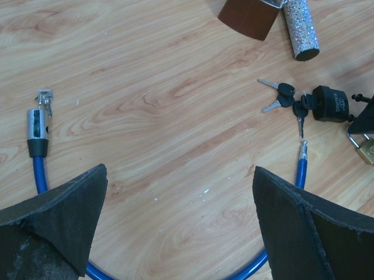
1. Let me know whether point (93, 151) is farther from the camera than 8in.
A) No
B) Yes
B
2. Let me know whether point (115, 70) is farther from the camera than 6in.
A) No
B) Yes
B
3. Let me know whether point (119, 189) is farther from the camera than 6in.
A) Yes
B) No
A
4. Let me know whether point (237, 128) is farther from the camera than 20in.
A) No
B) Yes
A
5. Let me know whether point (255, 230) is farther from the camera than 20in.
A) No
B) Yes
A
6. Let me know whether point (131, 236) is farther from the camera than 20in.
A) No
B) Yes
A
